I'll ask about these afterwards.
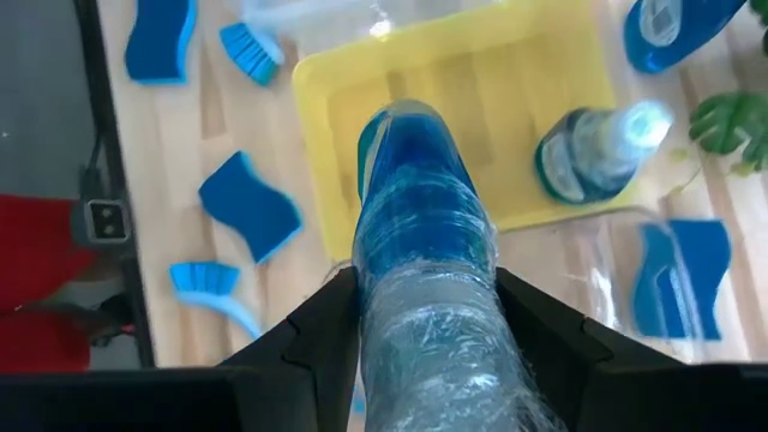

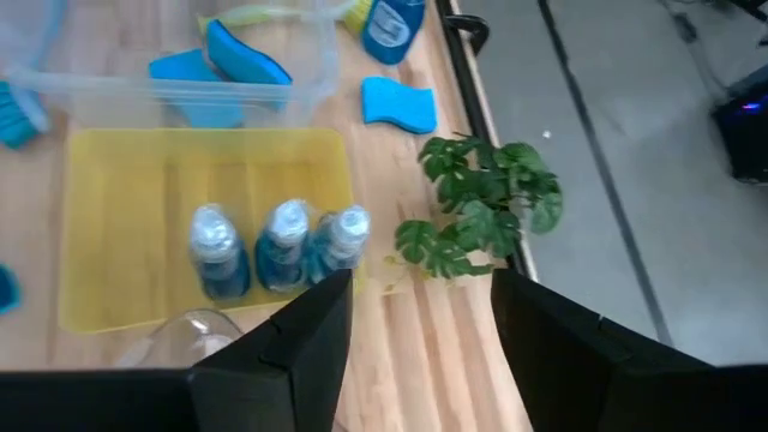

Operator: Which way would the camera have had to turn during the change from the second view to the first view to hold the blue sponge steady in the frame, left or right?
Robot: left
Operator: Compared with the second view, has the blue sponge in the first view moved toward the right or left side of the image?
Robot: left
